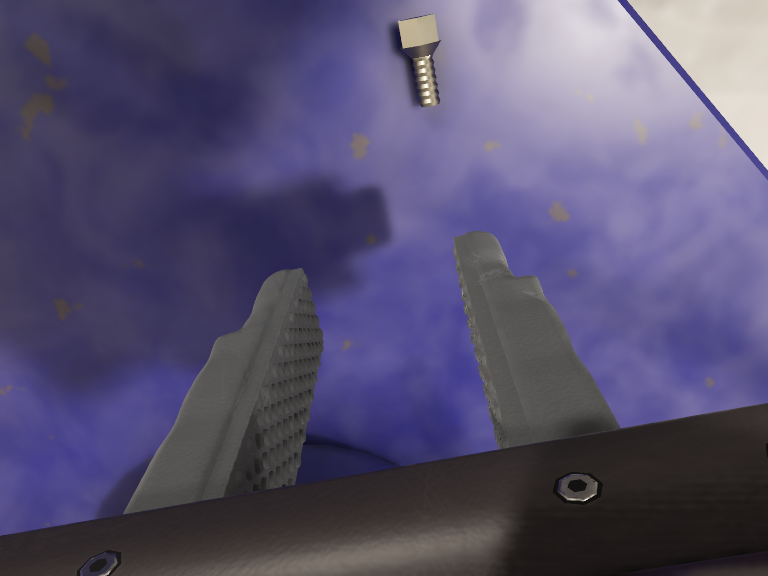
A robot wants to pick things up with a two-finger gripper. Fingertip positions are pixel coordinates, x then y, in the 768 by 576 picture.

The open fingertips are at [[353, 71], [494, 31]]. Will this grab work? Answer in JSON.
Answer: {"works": true}

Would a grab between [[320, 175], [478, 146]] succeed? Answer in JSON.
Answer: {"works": false, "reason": "misses"}

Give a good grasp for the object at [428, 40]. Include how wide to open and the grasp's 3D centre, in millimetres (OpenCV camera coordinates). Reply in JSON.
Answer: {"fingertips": [[378, 73], [473, 46]], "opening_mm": 35, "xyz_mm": [15, -82, 241]}

